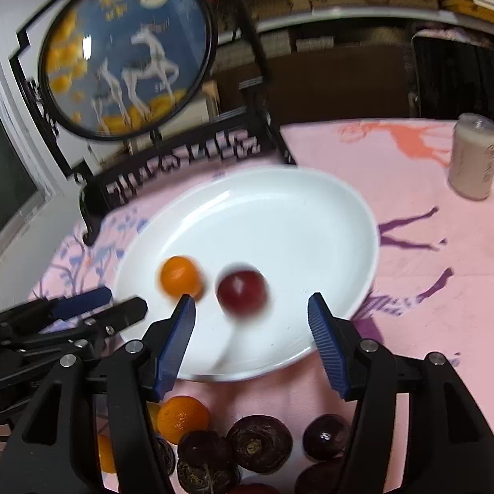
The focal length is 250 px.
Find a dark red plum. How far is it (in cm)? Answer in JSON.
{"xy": [242, 288], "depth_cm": 17.3}
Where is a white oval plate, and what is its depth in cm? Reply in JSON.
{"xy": [296, 215], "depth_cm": 26.2}
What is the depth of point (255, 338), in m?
0.174
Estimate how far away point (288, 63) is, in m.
0.811
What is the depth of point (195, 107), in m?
1.023
